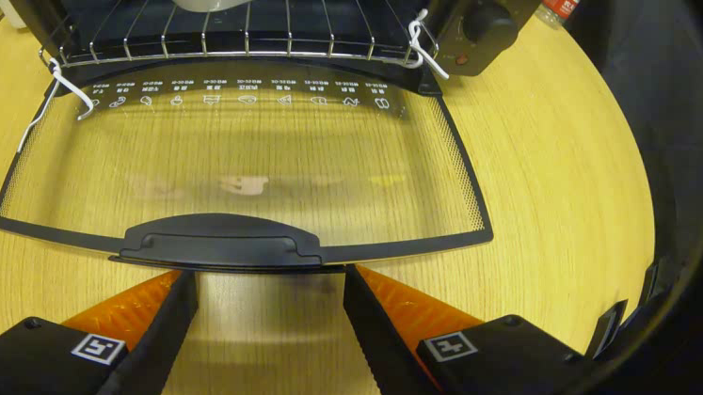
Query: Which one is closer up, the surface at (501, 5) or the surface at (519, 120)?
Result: the surface at (501, 5)
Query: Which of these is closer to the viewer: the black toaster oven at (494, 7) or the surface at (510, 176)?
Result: the black toaster oven at (494, 7)
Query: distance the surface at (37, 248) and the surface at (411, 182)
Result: 23.6cm
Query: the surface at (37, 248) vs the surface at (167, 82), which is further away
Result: the surface at (167, 82)
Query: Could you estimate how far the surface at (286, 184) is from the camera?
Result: 15.9cm
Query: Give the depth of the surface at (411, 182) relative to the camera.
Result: 17.6cm
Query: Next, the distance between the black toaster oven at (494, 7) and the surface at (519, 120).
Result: 12.4cm
